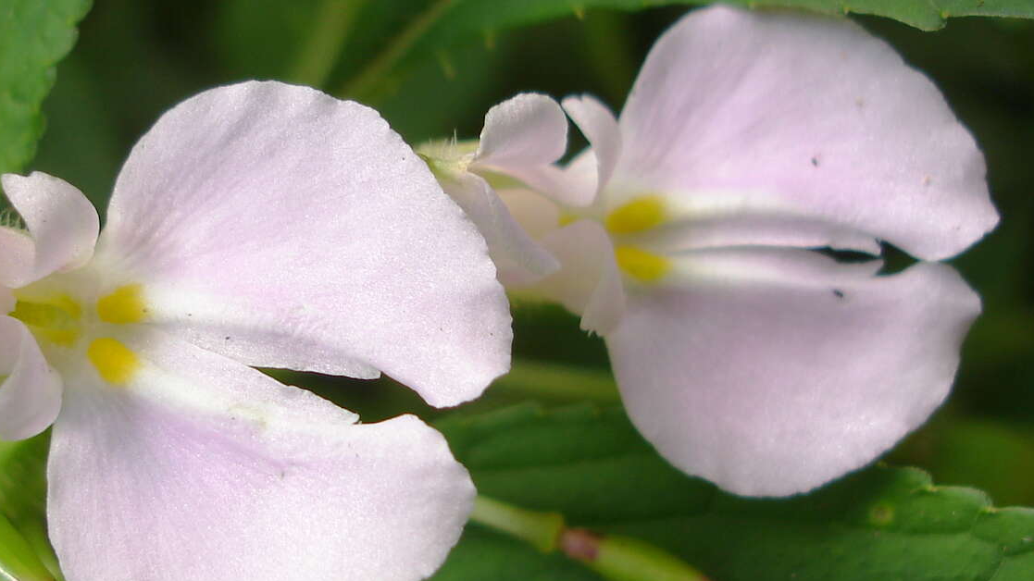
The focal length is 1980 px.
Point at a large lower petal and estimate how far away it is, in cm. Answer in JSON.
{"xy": [240, 508], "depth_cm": 8.4}
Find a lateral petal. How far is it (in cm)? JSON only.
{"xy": [803, 129], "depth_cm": 9.7}
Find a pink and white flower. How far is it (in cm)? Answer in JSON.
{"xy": [184, 354], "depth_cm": 8.8}
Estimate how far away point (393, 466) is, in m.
0.082
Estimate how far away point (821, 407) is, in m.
0.096
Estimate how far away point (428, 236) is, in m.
0.082
